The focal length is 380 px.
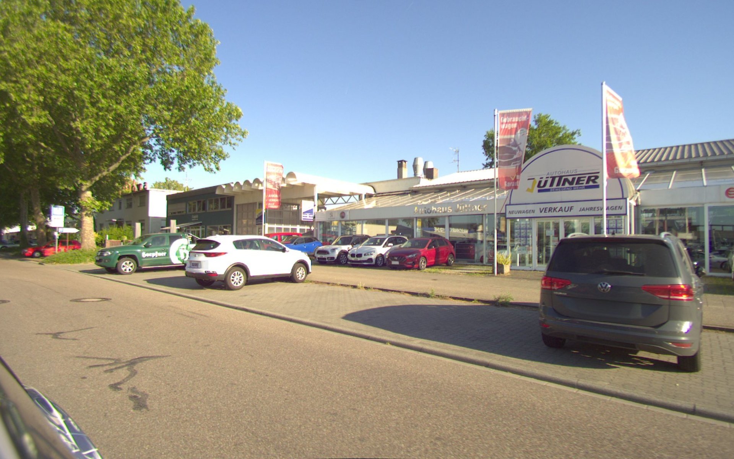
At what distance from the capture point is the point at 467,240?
27388 millimetres

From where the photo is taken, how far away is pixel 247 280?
39.3ft

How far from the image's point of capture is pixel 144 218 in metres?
51.3

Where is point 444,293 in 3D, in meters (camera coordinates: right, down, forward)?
(2.38, 1.84, 10.98)

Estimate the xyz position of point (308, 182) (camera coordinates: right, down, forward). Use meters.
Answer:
(-3.85, -3.23, 27.95)

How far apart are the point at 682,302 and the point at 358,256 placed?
50.0ft

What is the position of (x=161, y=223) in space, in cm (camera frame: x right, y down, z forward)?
(-2710, -63, 5181)

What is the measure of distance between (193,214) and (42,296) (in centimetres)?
3448

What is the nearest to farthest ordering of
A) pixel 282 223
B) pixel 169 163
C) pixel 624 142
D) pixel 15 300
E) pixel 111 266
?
pixel 15 300, pixel 624 142, pixel 111 266, pixel 169 163, pixel 282 223

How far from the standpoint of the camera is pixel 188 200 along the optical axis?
42322 mm

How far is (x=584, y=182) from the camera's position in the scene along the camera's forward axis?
574 inches

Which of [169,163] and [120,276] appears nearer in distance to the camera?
[120,276]

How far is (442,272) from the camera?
17167 mm

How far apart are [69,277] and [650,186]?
25732mm

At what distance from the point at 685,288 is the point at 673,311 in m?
0.29

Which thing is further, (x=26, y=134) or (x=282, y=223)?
(x=282, y=223)

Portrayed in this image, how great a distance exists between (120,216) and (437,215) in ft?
178

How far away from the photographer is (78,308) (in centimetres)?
861

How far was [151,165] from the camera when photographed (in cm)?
2916

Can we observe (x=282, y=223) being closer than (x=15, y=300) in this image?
No

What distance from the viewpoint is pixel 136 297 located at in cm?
1089

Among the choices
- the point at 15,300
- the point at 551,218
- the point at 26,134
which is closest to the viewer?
the point at 15,300

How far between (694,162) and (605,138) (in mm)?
10530
